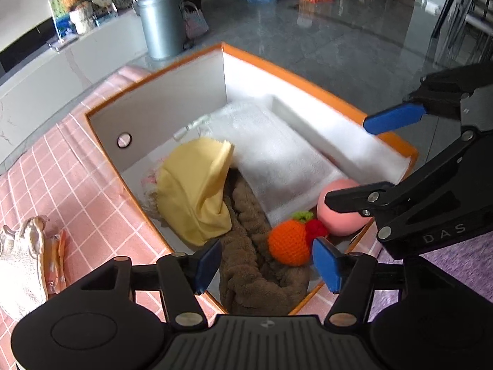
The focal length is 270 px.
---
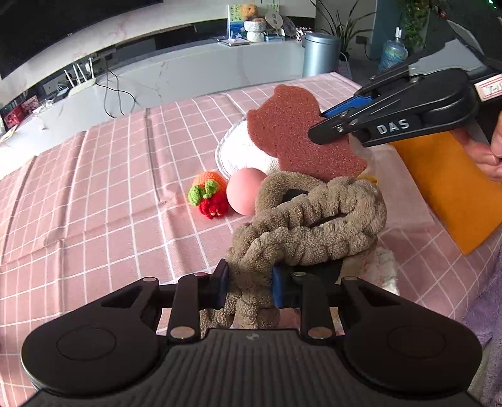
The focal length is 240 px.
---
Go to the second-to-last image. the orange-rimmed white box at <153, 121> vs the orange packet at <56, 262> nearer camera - The orange packet.
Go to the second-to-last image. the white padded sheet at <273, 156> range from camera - 11 in.
